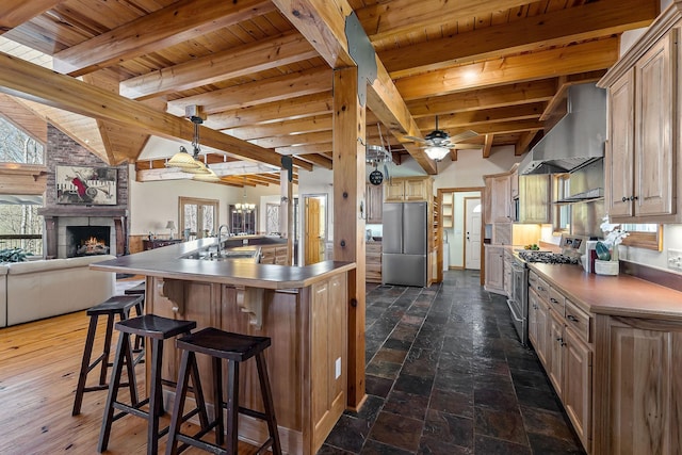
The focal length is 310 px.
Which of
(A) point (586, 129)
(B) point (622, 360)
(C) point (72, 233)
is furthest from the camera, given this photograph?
(C) point (72, 233)

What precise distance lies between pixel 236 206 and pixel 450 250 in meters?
7.48

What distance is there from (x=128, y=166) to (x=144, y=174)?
0.42 meters

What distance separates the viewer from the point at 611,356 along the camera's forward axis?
4.95ft

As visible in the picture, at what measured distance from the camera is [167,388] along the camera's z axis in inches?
83.7

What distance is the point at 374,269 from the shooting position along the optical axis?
21.3ft

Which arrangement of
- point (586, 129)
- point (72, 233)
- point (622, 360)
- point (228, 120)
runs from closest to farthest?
point (622, 360)
point (586, 129)
point (228, 120)
point (72, 233)

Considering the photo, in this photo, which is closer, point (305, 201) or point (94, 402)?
point (94, 402)

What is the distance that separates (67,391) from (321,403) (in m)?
2.02

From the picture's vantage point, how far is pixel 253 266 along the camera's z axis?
195cm

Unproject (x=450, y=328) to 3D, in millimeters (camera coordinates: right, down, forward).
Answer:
(1326, 1229, 3734)

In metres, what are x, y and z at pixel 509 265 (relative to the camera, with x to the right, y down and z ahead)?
(2.50, 0.57, 4.55)

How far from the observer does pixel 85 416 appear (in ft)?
6.68

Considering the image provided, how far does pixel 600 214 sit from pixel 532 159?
2.58ft

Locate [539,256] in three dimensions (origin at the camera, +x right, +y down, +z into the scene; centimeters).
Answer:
(224, 32, 346)

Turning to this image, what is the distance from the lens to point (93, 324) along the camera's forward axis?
6.82ft

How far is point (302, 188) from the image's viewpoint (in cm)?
775

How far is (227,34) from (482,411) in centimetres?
353

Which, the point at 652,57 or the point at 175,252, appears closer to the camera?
the point at 652,57

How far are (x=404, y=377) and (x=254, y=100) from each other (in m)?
3.27

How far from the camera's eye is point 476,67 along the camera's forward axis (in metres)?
3.01

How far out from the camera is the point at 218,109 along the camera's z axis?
3.77 metres

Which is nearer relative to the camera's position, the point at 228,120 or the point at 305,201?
the point at 228,120
